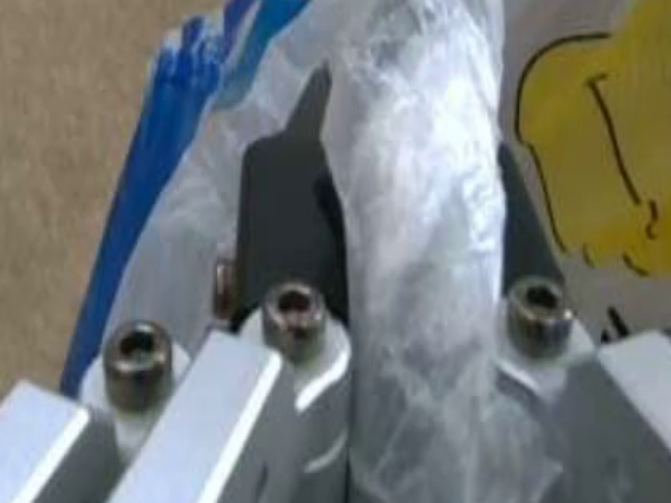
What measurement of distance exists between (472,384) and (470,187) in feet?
0.058

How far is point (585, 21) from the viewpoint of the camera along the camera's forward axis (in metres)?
0.210

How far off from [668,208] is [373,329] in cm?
17.5

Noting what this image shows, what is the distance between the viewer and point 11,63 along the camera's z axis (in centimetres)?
54.2

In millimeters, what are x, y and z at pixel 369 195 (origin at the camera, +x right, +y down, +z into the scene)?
(4, -5, 100)

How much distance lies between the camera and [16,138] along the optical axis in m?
0.529

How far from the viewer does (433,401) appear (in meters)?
0.093

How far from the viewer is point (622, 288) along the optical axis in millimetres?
261

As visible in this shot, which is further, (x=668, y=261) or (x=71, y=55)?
(x=71, y=55)

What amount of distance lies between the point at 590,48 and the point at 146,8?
47.1cm

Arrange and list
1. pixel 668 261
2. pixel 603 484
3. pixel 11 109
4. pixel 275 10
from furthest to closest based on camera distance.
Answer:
pixel 11 109 → pixel 668 261 → pixel 275 10 → pixel 603 484

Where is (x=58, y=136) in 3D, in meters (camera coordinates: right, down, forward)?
(-0.198, -0.061, 0.546)

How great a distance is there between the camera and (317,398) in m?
0.092

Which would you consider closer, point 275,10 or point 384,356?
point 384,356

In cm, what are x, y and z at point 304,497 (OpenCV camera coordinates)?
(-0.4, 2.1, 9.5)

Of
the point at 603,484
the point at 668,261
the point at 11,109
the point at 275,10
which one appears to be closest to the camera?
the point at 603,484

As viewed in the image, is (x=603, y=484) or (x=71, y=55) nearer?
(x=603, y=484)

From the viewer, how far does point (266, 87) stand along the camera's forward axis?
148mm

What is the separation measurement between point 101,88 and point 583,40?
0.437m

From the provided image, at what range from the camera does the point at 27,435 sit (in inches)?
3.16

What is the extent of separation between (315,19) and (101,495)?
0.081 metres

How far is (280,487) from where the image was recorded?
0.289 feet
